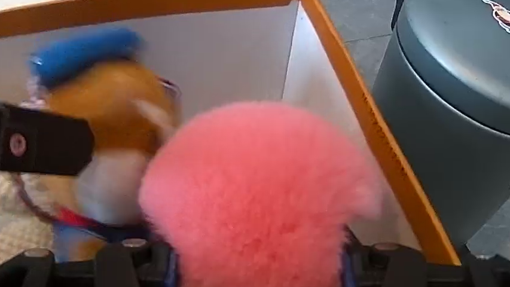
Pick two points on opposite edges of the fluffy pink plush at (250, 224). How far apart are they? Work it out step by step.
Actual size ~ 5.2 cm
Edges: (149, 224), (348, 224)
Size in pixels = 348 - 149 = 199 px
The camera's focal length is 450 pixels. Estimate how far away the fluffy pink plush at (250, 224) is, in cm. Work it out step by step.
Depth = focal length * actual size / size in pixels = 450 * 5.2 / 199 = 11.8 cm
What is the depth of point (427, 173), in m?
0.495
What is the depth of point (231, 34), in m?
0.240
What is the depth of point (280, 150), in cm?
11.5
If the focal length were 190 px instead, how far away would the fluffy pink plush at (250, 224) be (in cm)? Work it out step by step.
Depth = focal length * actual size / size in pixels = 190 * 5.2 / 199 = 5.0 cm
